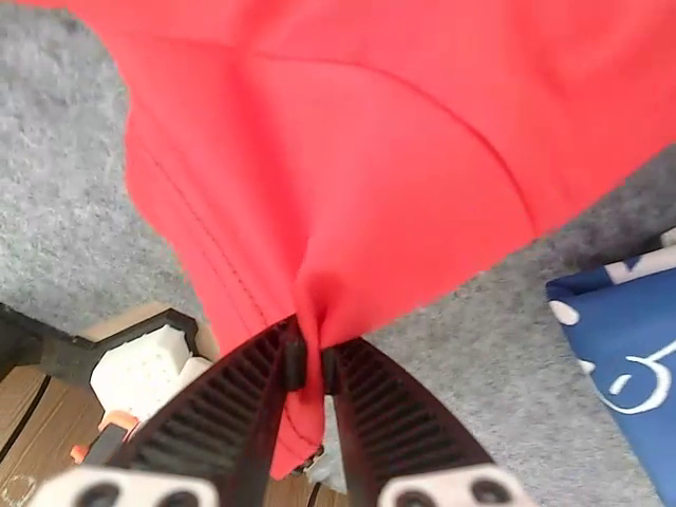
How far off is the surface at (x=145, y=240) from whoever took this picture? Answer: About 20.7 centimetres
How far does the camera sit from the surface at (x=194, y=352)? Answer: About 24.8 centimetres
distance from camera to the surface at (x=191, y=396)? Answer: About 9.7 centimetres
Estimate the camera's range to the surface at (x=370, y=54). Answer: About 14.1 centimetres
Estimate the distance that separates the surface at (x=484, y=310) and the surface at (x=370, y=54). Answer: About 11.6 centimetres
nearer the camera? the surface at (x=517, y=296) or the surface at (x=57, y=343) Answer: The surface at (x=517, y=296)
